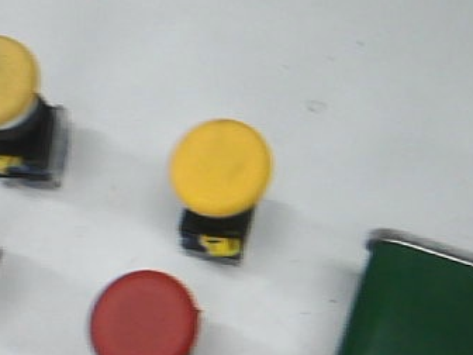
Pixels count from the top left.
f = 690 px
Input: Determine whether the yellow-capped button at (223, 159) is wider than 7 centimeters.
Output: no
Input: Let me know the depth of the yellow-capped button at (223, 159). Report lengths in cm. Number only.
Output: 25.2
